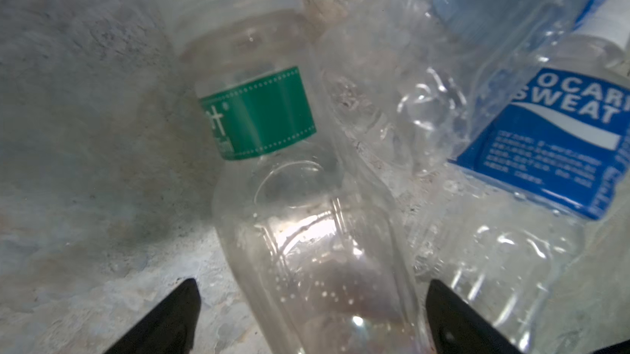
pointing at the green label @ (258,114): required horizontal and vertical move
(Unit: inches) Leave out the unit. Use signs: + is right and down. [-0.5, -2.5]
